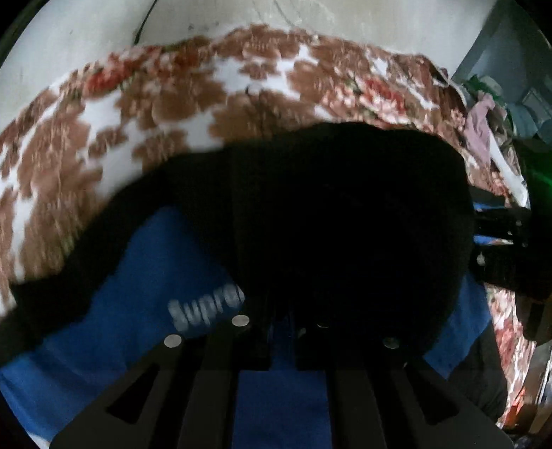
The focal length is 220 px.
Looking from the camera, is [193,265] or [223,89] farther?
[223,89]

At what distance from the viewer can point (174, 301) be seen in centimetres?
16.7

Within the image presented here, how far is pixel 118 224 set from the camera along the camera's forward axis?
182 mm

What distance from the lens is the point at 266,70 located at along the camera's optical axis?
14.74 inches

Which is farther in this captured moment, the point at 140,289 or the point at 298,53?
the point at 298,53

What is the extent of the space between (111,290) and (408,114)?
2.365ft

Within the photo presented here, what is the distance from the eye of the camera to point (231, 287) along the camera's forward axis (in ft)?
0.615

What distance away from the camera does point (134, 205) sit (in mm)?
192

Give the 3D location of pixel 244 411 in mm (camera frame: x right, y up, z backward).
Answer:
(-28, -159, -133)

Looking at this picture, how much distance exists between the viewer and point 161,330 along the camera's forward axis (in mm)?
152

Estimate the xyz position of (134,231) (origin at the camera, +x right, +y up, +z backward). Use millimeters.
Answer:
(-140, -7, -182)

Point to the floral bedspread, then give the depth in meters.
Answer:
[143, 111], 0.277 meters

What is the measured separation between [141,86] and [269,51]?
29.6 cm

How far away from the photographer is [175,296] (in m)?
0.169

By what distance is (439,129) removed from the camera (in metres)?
0.500

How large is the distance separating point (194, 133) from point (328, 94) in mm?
294

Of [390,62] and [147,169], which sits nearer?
[147,169]

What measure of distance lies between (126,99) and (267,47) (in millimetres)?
334
